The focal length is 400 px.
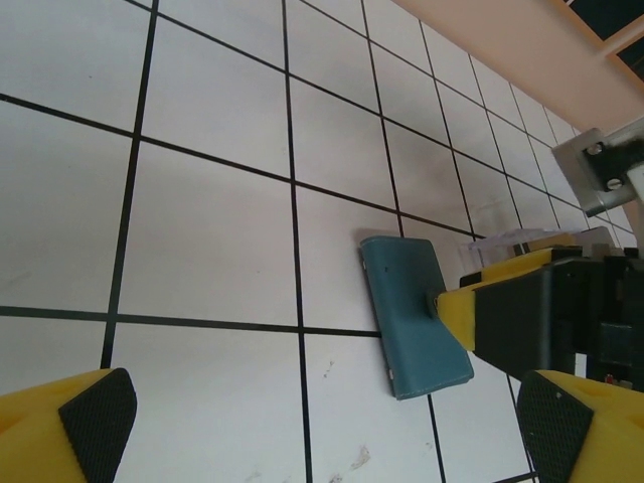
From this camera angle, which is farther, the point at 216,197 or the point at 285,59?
the point at 285,59

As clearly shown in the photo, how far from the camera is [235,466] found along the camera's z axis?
18.3 cm

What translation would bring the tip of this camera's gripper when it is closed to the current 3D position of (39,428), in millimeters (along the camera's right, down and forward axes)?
(-48, -4, -28)

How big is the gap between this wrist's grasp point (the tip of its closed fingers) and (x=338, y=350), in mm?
150

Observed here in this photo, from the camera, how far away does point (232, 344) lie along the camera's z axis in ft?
0.67

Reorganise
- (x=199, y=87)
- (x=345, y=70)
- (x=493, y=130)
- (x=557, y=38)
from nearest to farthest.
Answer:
(x=199, y=87), (x=345, y=70), (x=493, y=130), (x=557, y=38)

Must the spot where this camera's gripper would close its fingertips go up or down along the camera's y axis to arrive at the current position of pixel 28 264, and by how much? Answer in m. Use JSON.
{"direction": "up", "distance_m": 0.026}

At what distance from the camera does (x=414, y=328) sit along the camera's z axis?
258 millimetres

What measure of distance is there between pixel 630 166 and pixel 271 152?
0.651ft

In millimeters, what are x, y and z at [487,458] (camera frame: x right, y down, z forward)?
(118, 151, 278)

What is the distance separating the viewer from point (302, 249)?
0.25 meters

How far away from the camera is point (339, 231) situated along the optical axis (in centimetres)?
27.8

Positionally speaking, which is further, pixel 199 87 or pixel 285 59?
pixel 285 59

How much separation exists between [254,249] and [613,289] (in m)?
0.18

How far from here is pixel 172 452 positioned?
171 millimetres

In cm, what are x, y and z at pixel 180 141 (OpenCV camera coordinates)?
(-8.2, -6.0, 23.2)

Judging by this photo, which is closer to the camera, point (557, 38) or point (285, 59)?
point (285, 59)

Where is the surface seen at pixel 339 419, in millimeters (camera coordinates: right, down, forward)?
(11, 99, 223)

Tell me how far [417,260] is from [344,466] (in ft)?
0.46

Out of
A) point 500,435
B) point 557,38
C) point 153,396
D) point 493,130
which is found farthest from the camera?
point 557,38

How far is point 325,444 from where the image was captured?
0.21 m

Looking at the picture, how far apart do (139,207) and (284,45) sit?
195 millimetres

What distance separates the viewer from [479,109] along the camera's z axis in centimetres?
50.0

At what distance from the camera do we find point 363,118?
0.35 m

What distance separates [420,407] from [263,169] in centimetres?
18.7

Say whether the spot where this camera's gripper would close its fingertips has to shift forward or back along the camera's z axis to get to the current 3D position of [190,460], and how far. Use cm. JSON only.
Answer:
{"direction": "forward", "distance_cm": 8.0}

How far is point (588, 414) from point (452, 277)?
272 mm
